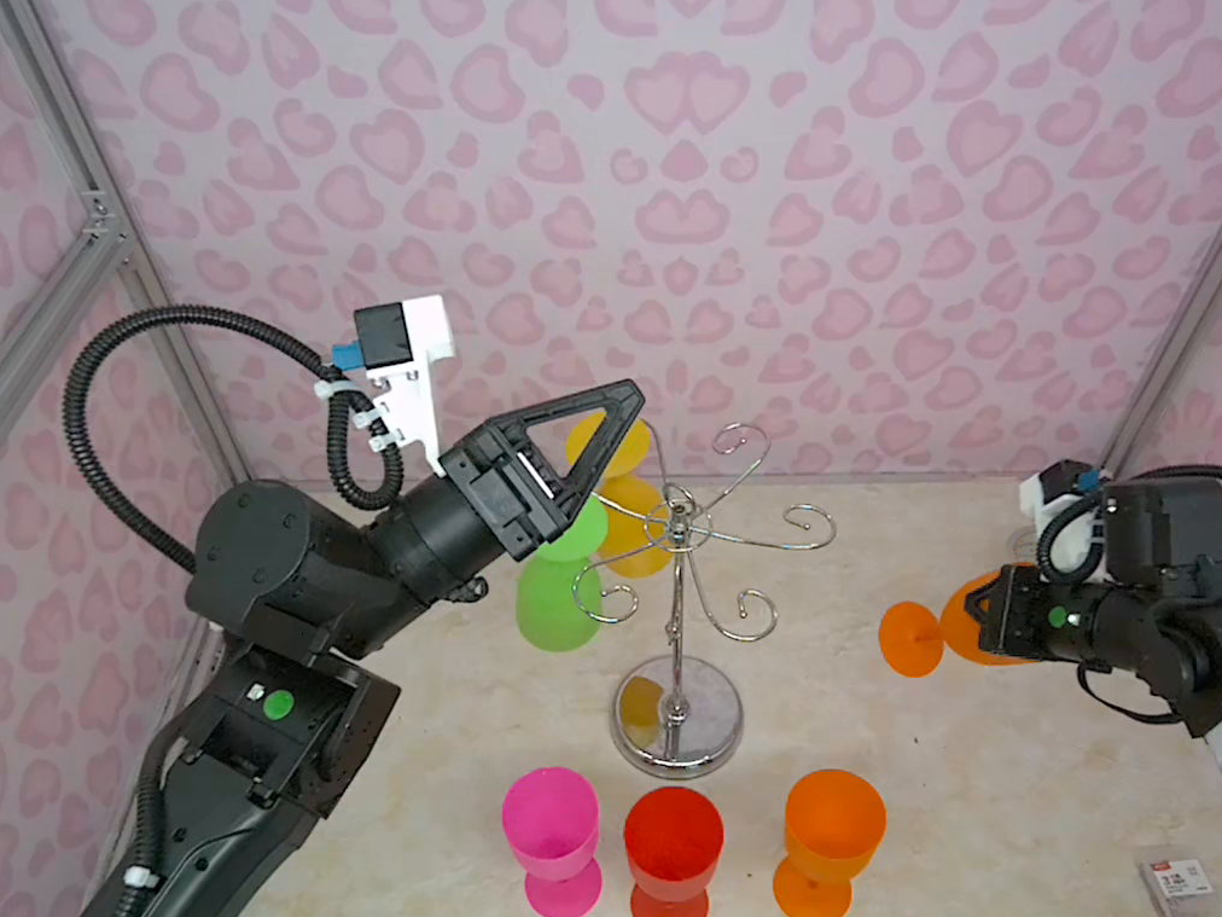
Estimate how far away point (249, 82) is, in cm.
86.7
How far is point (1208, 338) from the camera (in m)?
1.06
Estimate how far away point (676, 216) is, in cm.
98.2
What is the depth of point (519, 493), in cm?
43.8
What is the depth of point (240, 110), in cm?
88.7
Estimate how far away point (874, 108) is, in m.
0.90
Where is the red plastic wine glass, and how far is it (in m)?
(674, 836), 0.752 m
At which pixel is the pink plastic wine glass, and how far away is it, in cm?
(552, 819), 79.3 cm
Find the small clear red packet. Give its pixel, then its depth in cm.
(1182, 889), 85.0 cm
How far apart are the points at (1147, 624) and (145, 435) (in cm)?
102.2
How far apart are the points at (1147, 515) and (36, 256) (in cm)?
96.1
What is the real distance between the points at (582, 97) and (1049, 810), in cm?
86.6
